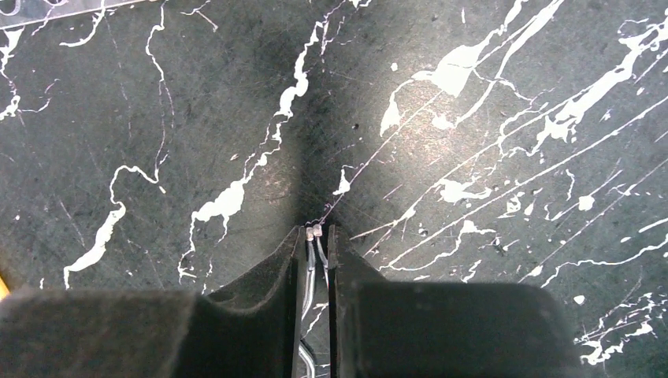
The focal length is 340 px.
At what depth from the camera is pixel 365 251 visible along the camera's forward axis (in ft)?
0.51

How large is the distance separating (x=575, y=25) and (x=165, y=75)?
154 millimetres

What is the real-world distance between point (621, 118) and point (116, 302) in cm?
17.0

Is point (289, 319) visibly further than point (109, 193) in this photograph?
No

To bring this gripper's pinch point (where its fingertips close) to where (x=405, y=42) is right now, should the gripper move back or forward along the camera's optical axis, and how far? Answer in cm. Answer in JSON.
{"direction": "back", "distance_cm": 2.4}

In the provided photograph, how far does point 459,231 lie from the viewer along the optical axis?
149 mm

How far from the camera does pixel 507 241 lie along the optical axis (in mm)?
150

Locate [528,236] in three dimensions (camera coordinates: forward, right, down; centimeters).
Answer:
(14.9, 8.5, 1.9)

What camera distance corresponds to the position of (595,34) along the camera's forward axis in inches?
4.80

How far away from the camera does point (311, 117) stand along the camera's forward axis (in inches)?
5.36

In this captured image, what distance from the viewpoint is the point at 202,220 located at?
0.502 ft

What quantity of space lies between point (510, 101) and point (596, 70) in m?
0.03

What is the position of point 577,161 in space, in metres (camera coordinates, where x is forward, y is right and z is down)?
(0.137, 0.099, -0.012)

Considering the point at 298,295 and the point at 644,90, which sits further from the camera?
the point at 644,90

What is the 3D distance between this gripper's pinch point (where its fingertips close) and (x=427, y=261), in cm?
5.2

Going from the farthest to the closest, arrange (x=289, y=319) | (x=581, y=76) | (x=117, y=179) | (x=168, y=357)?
(x=117, y=179) > (x=581, y=76) > (x=289, y=319) > (x=168, y=357)

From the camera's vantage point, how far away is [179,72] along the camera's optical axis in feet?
0.43

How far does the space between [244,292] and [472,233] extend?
10.9 cm

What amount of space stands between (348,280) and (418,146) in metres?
0.07

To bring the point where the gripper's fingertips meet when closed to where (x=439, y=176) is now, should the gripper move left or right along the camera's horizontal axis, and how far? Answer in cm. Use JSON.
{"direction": "right", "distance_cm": 5.1}

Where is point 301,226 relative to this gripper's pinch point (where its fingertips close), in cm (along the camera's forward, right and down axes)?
(0.2, -0.7, -0.3)

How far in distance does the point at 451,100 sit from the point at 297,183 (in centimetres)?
7.0

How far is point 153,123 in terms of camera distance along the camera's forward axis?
140mm

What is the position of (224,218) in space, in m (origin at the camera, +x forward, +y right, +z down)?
(0.152, -0.049, 0.012)

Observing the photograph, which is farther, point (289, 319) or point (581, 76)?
point (581, 76)

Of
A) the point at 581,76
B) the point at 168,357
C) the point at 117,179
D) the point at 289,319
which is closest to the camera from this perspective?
the point at 168,357

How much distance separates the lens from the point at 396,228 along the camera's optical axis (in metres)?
0.15
